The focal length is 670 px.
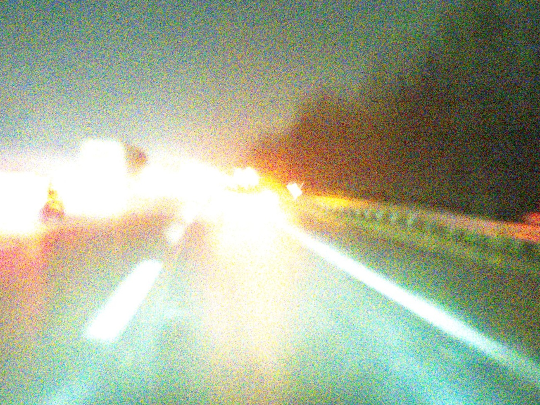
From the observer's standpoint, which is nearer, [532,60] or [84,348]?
[84,348]

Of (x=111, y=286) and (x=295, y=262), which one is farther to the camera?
(x=295, y=262)

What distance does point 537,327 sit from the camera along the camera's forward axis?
744 cm

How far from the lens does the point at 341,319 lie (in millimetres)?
7686

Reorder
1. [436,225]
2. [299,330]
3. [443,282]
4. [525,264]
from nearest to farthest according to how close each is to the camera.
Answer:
[299,330] → [443,282] → [525,264] → [436,225]

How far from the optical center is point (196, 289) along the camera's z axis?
9.57 m

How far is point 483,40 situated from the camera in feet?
75.0

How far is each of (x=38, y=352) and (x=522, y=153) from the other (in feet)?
64.4

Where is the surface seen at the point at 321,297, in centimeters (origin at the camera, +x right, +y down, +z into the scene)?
(69, 122, 906)

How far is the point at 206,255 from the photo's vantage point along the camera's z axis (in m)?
13.7

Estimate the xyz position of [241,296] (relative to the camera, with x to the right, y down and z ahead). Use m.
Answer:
(-0.39, 1.22, 9.18)

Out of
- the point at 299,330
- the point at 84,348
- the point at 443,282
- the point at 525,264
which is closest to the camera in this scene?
the point at 84,348

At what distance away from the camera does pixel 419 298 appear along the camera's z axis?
9065mm

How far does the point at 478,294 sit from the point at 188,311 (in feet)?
14.0

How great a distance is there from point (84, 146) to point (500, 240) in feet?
102

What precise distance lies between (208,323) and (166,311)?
0.79m

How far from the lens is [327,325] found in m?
7.38

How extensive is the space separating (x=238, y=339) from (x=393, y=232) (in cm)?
1503

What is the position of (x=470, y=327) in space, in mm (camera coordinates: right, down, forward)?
(2165, 1286, 7356)

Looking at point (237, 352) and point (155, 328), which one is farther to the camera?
point (155, 328)

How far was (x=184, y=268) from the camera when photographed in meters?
12.0

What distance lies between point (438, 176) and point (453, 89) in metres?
3.92

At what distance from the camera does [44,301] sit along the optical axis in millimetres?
8403
